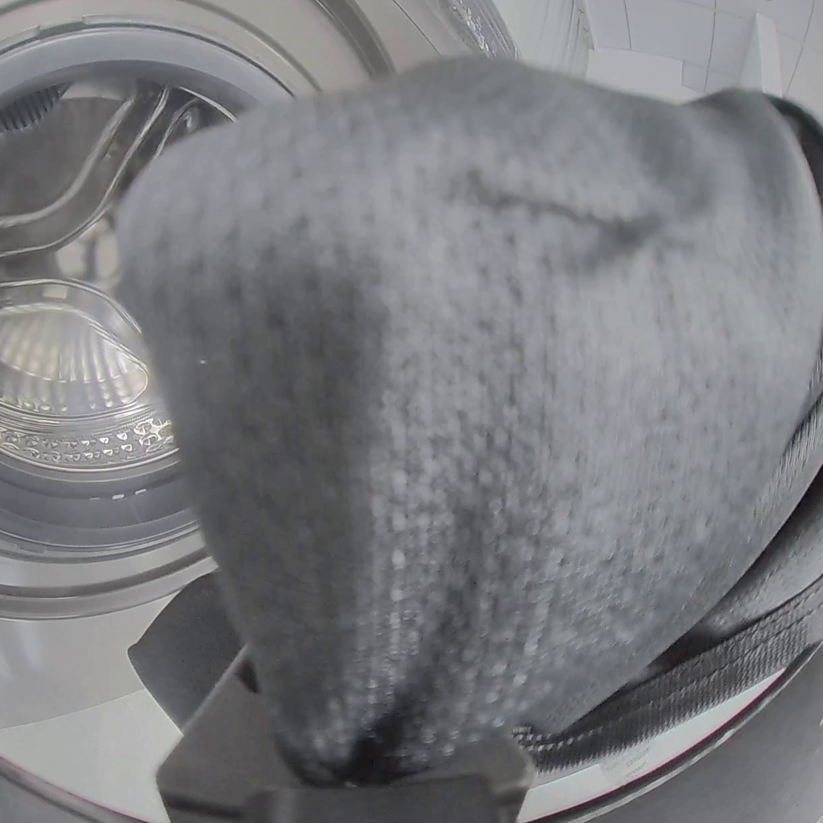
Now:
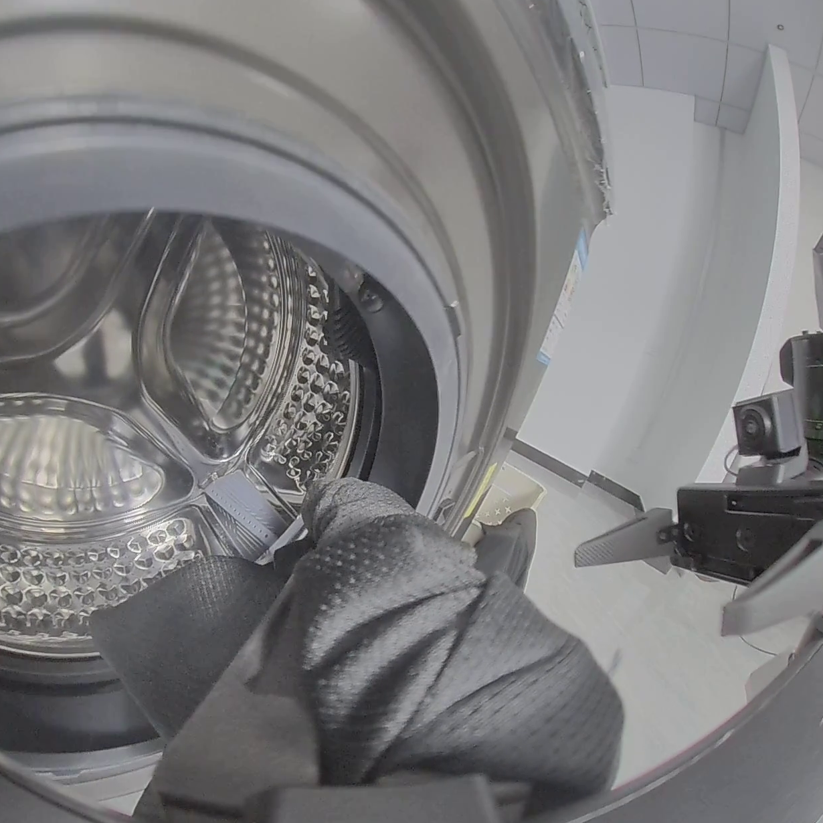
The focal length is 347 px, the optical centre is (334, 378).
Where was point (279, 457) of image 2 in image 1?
hidden
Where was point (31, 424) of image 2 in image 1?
[35, 316]
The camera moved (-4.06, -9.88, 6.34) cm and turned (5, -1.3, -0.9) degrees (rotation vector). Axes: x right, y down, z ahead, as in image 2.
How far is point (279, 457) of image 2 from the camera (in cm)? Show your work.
Match in image 1: hidden, so can't triangulate
Estimated depth ≈ 47.2 cm
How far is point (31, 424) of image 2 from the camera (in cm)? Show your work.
Match in image 1: (35, 316)
Lens distortion: too large to triangulate
Estimated depth ≈ 28.9 cm
